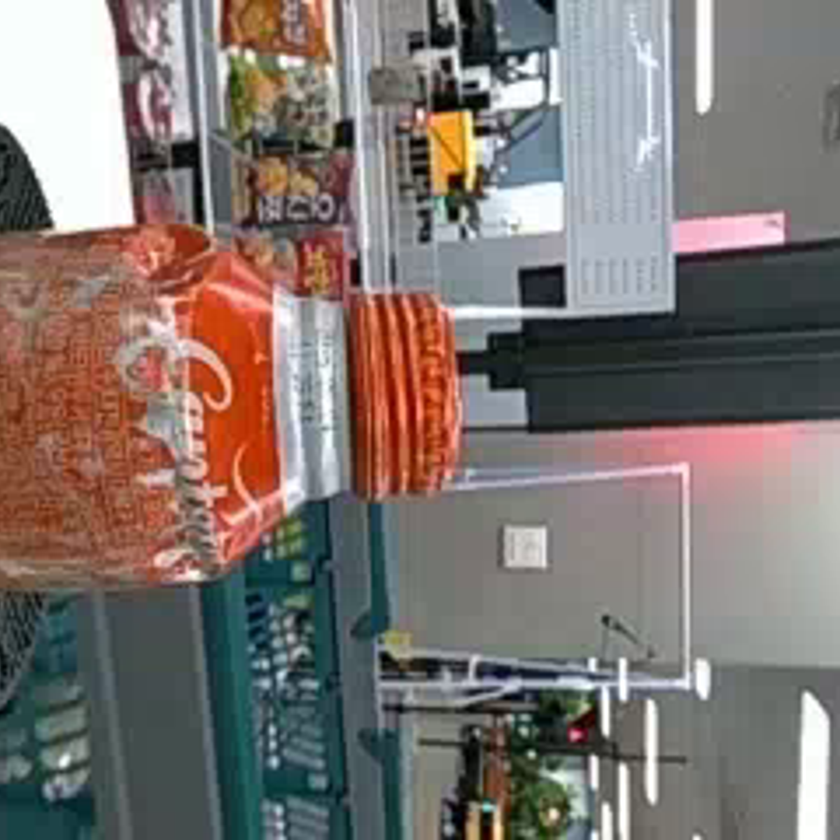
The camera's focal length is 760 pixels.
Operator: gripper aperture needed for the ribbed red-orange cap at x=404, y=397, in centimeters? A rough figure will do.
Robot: Somewhere near 2 cm.
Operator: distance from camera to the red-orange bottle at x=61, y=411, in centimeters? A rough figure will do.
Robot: It's 11 cm away.
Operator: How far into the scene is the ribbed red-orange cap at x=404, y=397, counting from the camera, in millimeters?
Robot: 130 mm or so.
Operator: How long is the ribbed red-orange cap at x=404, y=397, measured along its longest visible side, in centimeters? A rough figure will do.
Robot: It's about 4 cm long.
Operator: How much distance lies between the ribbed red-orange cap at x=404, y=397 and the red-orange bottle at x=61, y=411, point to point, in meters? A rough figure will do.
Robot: Approximately 0.06 m.
